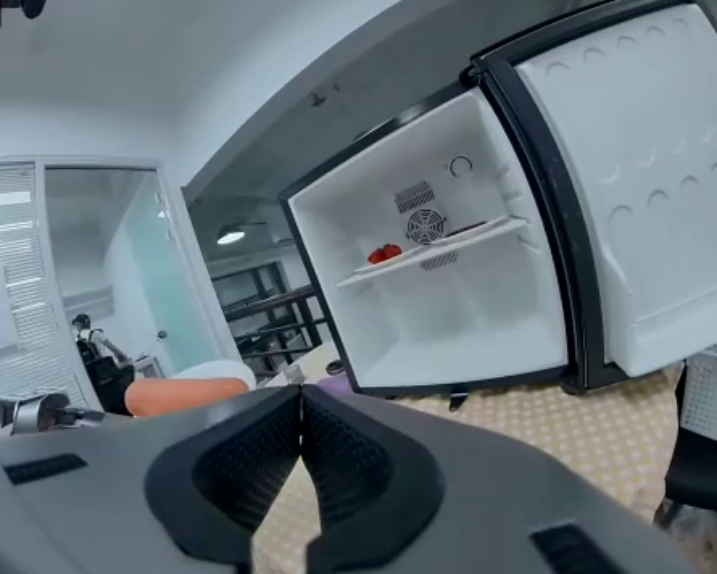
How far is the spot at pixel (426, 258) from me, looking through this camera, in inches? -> 15.8 inches
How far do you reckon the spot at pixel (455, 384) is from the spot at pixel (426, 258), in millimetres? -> 214 millimetres
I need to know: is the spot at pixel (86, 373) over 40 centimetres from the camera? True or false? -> True
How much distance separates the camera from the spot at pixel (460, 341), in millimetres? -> 511 millimetres
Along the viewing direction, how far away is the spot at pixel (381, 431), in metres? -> 0.074 metres
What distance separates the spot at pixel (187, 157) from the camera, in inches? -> 58.2 inches
